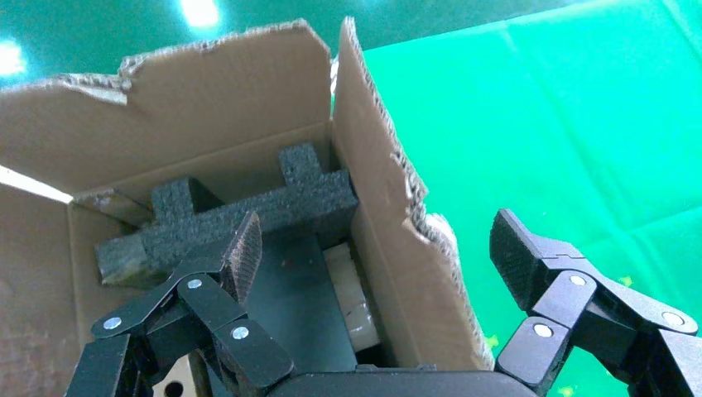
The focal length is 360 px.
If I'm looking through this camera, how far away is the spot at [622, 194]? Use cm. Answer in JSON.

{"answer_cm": 47.8}

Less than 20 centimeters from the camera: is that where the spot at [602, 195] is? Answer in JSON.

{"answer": false}

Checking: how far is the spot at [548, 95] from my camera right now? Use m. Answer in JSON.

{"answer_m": 0.511}

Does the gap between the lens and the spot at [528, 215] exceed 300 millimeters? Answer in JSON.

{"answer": true}

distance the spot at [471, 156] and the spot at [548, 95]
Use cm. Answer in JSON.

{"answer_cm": 15.3}

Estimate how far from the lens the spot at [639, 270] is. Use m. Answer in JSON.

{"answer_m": 0.454}

